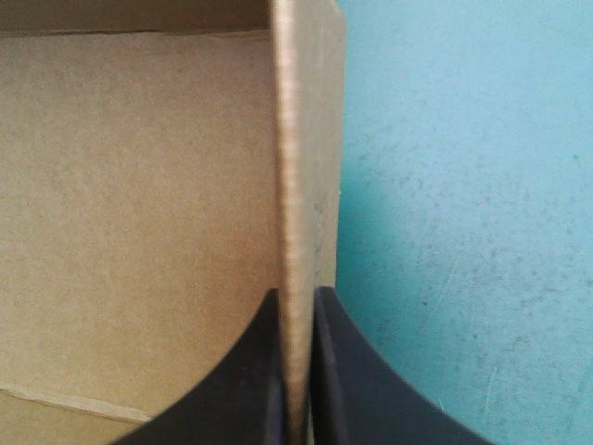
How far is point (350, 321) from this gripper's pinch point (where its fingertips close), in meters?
0.026

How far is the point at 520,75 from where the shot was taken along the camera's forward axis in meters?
0.276

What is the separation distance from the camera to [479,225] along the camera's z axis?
0.873 ft

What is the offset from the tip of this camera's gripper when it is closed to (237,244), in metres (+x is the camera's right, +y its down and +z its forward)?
(-0.024, -0.015, 0.057)

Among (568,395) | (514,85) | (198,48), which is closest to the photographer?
(198,48)

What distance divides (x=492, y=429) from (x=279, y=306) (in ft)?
0.672

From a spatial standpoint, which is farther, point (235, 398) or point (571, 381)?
point (571, 381)

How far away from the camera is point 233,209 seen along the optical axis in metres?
0.177

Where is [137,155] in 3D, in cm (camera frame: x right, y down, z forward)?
(-6.2, -1.8, 18.0)

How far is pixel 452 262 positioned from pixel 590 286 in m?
0.071

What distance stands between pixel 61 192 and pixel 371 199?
17.1 cm

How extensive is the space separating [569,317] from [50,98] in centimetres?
27.2

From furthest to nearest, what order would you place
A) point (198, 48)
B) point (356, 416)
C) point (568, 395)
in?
point (568, 395) > point (198, 48) > point (356, 416)

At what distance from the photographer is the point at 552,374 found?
245mm

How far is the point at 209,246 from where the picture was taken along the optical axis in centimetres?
18.2

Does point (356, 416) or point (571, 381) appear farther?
point (571, 381)

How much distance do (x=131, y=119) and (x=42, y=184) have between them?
1.97 inches

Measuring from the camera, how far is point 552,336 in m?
0.248

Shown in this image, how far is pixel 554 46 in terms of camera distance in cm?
27.5

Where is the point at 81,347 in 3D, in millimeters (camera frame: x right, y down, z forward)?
(-95, 65, 205)

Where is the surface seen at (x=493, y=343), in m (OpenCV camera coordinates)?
(0.109, 0.078, 0.254)

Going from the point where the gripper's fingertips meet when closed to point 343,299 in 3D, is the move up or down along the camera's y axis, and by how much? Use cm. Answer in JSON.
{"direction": "down", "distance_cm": 2.8}

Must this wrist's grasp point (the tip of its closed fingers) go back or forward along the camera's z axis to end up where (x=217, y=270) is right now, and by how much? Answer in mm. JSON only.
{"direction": "forward", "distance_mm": 61}

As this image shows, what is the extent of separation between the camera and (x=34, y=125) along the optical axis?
0.187 m

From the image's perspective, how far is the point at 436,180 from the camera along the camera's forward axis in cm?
27.7

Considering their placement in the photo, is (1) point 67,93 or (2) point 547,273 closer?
(1) point 67,93
